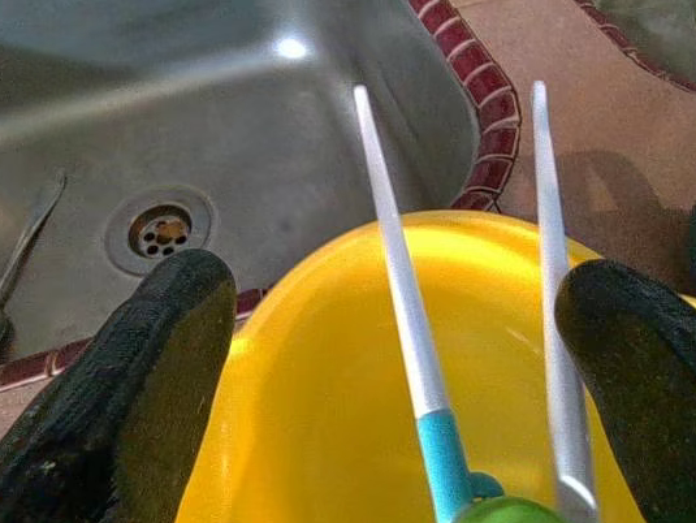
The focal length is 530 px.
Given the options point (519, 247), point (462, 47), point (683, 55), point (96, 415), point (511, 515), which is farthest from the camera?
point (683, 55)

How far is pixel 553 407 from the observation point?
0.340 ft

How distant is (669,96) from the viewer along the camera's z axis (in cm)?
23.7

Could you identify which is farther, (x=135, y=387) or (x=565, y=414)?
(x=565, y=414)

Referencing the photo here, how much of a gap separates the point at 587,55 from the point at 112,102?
1.275ft

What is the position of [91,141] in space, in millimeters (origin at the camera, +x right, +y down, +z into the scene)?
(-225, -105, 456)

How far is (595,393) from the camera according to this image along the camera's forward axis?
0.300ft

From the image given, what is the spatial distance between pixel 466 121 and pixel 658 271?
0.377 feet

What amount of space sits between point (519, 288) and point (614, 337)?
0.057 metres

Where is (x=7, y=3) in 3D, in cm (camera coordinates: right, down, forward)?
(-24.7, -18.7, 37.5)

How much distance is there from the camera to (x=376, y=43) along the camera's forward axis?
0.368 metres

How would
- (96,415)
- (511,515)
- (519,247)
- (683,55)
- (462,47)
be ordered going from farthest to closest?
(683,55) → (462,47) → (519,247) → (511,515) → (96,415)

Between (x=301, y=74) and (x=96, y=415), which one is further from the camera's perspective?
(x=301, y=74)

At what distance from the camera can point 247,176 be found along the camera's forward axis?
0.430 metres

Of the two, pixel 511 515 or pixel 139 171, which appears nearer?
pixel 511 515

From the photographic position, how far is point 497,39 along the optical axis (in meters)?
0.262

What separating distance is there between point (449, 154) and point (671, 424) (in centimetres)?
23.7

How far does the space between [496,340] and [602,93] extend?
15.7cm

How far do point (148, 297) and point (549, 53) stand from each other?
9.59 inches

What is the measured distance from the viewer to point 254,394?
12.2 centimetres

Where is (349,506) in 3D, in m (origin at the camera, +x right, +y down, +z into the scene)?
(0.000, 0.067, 0.143)

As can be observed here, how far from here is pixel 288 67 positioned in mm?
467

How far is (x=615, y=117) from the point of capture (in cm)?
23.2
